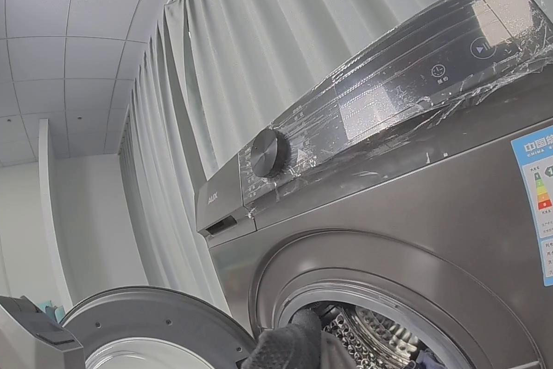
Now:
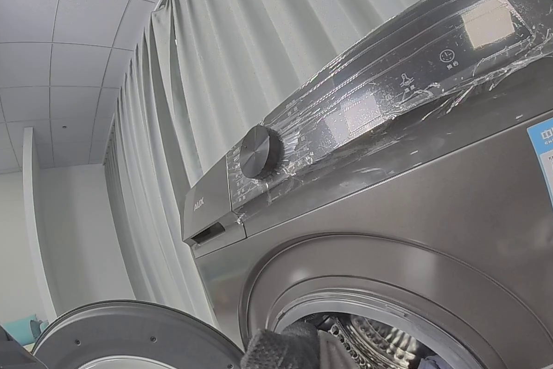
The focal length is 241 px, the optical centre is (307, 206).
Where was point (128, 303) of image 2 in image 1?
[144, 289]
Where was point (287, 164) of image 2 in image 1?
[293, 165]
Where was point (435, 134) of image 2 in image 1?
[426, 143]
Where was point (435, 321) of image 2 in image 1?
[426, 315]
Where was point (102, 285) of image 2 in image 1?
[117, 273]
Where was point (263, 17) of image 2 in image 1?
[275, 11]
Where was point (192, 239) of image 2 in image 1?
[206, 230]
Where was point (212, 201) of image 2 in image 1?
[224, 195]
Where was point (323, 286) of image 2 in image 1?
[325, 277]
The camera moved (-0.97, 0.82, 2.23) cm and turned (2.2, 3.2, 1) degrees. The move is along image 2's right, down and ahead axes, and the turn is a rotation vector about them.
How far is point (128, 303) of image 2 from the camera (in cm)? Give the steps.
In image 1: (144, 289)
Lens distortion: too large to triangulate
Depth ≈ 30.3 cm
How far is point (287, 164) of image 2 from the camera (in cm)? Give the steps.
In image 1: (293, 165)
Lens distortion: small
Corrected for the turn = (293, 165) rotated by (-2.2, -3.2, -1) degrees = (279, 175)
Disparity in y = 175 - 164 = 11 px
Pixels from centre = 175 - 206 = -31 px
Depth = (focal length * move down - pixels from centre * move ahead) / disparity = (241 * 0.82 - (-31) * 2.23) / 11 = (197.62 - (-69.13)) / 11 = 266.75 / 11 = 24.2 cm
